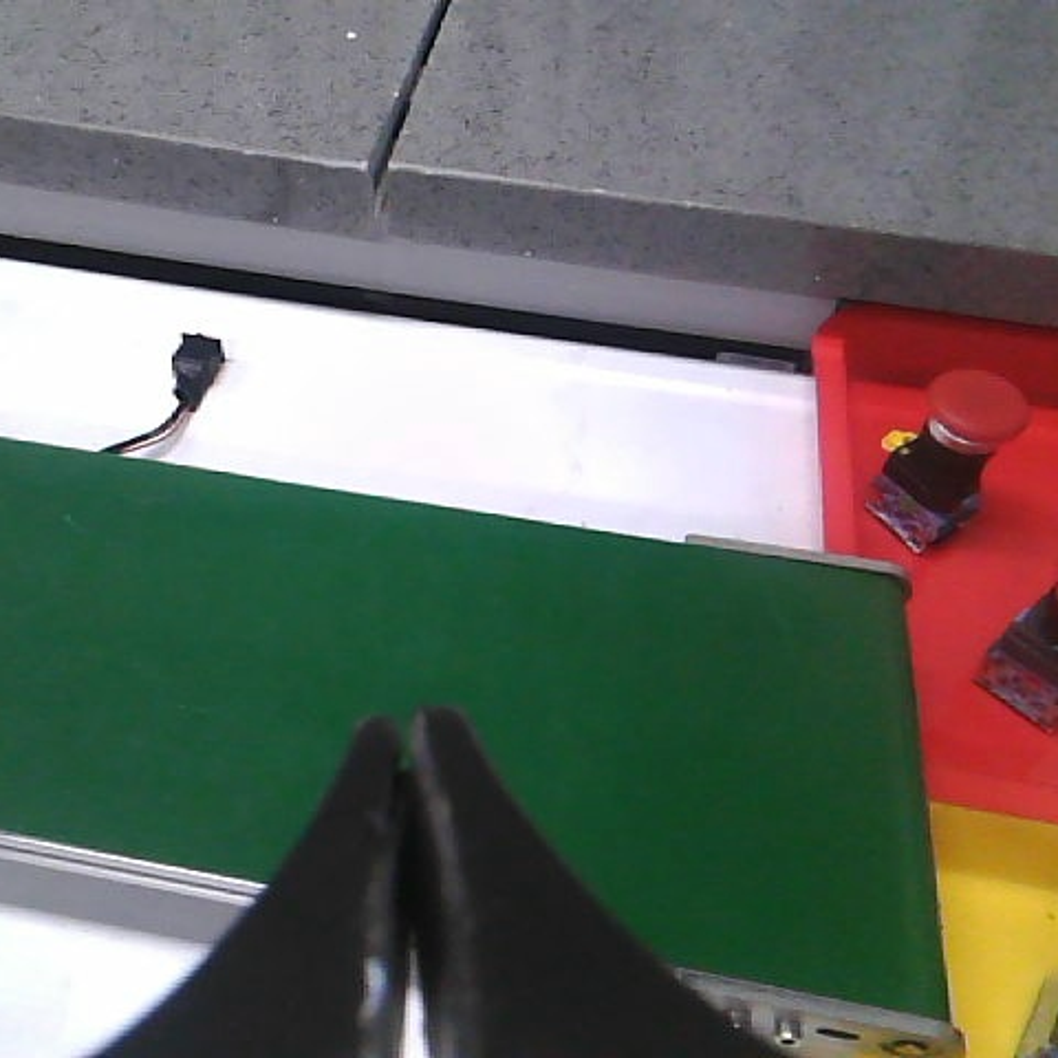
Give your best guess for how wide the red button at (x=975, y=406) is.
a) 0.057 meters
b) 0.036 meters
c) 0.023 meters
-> b) 0.036 meters
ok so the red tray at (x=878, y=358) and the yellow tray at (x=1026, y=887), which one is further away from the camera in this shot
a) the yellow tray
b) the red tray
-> b) the red tray
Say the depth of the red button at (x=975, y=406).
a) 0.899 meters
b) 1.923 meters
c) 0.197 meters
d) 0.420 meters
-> d) 0.420 meters
